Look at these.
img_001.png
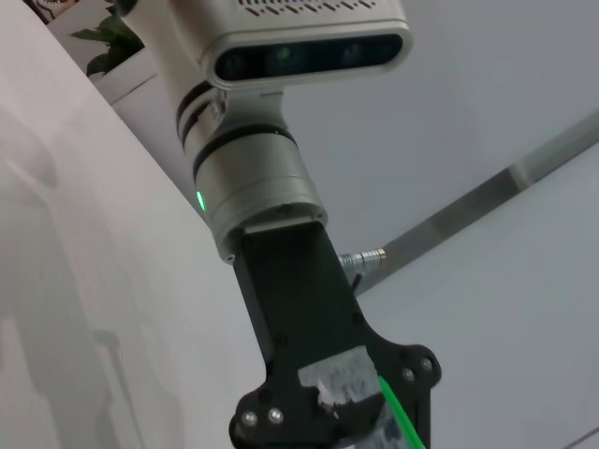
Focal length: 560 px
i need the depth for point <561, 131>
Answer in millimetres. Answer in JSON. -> {"answer_mm": 747}
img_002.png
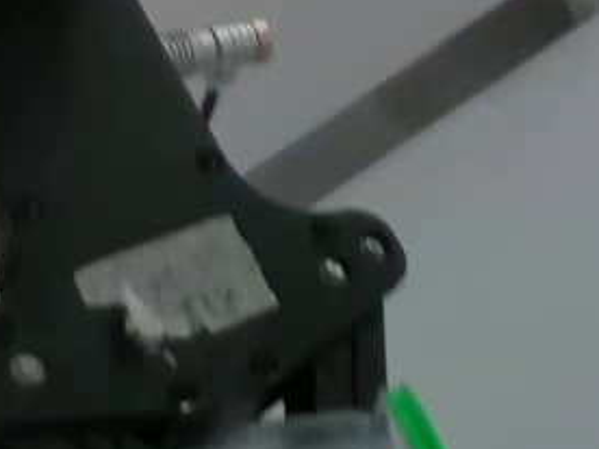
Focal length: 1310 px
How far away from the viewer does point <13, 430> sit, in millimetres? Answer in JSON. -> {"answer_mm": 124}
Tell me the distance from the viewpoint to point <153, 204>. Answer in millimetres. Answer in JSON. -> {"answer_mm": 141}
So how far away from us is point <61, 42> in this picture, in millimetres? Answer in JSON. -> {"answer_mm": 155}
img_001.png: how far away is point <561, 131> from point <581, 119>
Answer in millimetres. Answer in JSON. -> {"answer_mm": 30}
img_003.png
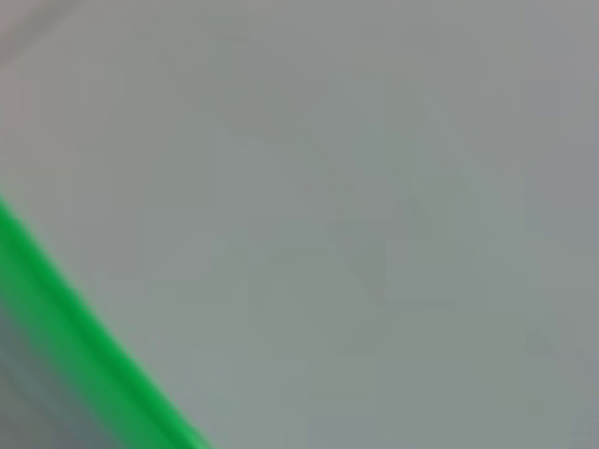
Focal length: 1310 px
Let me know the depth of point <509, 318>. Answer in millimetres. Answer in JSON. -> {"answer_mm": 479}
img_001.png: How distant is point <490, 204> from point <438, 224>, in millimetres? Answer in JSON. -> {"answer_mm": 74}
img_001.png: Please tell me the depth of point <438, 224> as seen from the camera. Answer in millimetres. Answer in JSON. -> {"answer_mm": 773}
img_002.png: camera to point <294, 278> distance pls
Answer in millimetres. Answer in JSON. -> {"answer_mm": 138}
